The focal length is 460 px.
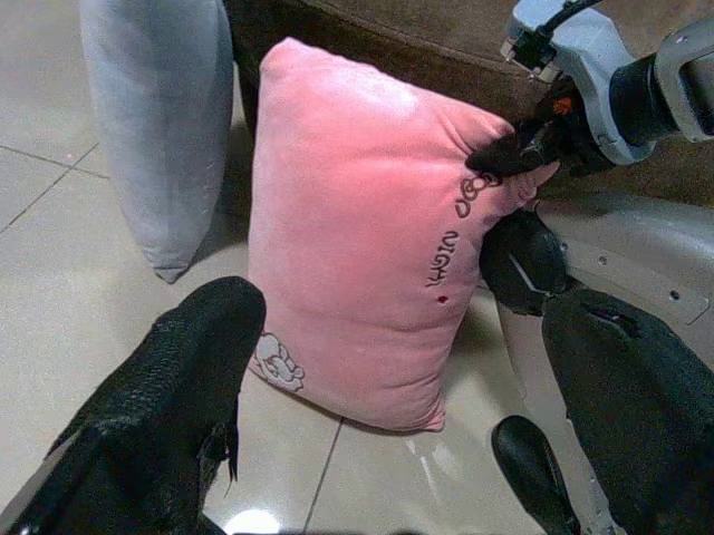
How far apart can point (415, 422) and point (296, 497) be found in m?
0.166

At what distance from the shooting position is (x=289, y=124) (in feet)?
1.255

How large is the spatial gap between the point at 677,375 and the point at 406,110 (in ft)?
1.025

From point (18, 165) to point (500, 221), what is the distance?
2.574ft

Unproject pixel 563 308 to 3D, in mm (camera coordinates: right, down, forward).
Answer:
(43, 9, 98)

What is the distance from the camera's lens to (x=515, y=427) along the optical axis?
0.593 m

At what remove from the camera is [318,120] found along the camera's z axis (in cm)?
36.9

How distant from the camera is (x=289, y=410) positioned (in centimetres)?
58.0

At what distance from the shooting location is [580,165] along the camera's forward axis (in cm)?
31.0

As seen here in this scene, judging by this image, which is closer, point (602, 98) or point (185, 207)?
point (602, 98)

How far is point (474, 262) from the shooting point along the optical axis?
1.350ft

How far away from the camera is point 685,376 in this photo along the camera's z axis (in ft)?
0.222

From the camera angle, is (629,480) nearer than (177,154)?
Yes

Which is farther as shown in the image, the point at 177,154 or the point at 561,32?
the point at 177,154

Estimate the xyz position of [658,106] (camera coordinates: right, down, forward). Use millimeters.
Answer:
(160, -88, 248)

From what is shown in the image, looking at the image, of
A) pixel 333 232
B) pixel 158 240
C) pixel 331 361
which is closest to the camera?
pixel 333 232

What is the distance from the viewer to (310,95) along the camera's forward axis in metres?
0.371

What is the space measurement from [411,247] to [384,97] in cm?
12.2

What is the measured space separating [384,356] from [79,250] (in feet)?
1.604

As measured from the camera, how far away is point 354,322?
43.5 cm

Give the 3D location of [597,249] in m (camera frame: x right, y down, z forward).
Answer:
(0.167, -0.013, 0.327)

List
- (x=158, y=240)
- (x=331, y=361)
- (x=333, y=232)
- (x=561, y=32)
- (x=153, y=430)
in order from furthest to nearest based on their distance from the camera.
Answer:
(x=158, y=240) → (x=331, y=361) → (x=333, y=232) → (x=561, y=32) → (x=153, y=430)

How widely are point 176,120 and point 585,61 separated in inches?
15.54
